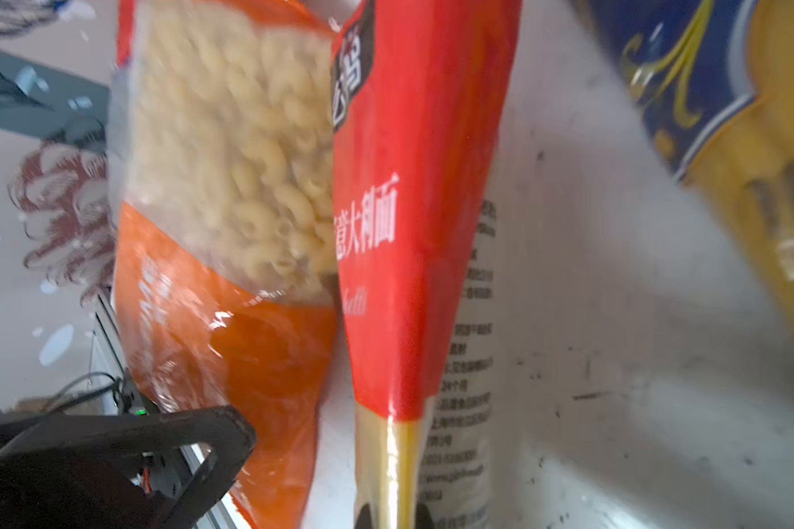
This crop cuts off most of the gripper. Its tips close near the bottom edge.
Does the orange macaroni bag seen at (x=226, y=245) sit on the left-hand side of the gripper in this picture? yep
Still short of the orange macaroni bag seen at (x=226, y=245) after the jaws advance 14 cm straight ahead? nope
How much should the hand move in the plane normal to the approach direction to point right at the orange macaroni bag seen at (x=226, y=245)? 7.5 cm to the left; 3.0 cm up
